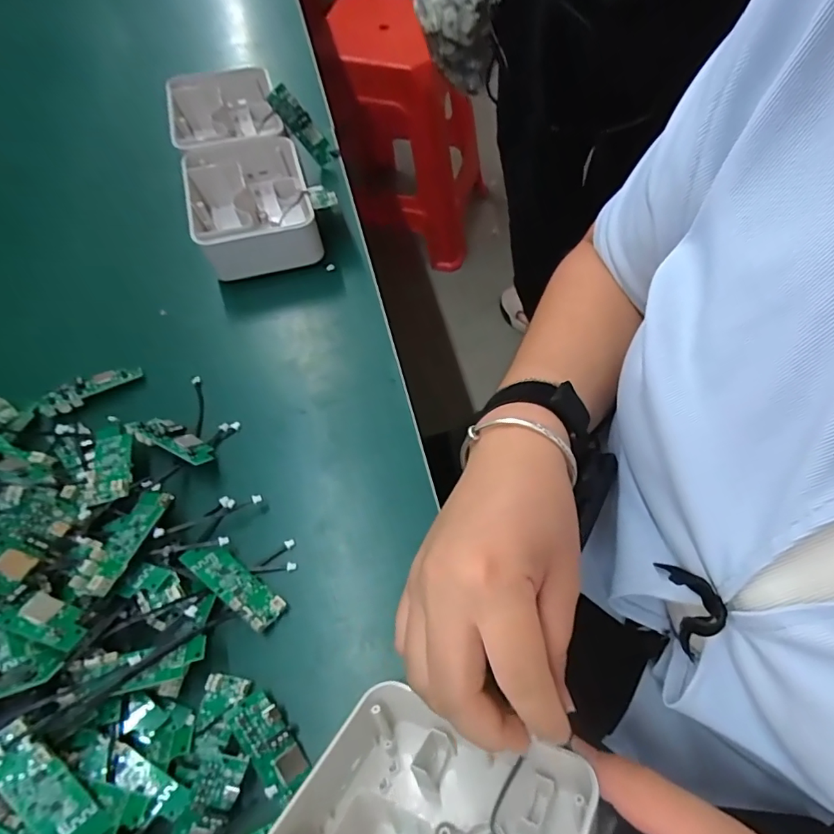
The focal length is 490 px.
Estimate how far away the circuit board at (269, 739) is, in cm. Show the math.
Endpoints: (245, 699), (296, 790)
True size ≈ 5.9 cm
Size in pixels = sqrt((296 - 245)^2 + (790 - 699)^2) = 104 px
Distance = focal length * true size / size in pixels = 490 * 5.9 / 104 = 27.8 cm
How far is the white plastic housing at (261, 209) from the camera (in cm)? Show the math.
Endpoints: (235, 140), (263, 275)
True size ≈ 12.5 cm
Size in pixels = sqrt((263 - 235)^2 + (275 - 140)^2) = 138 px
Distance = focal length * true size / size in pixels = 490 * 12.5 / 138 = 44.4 cm
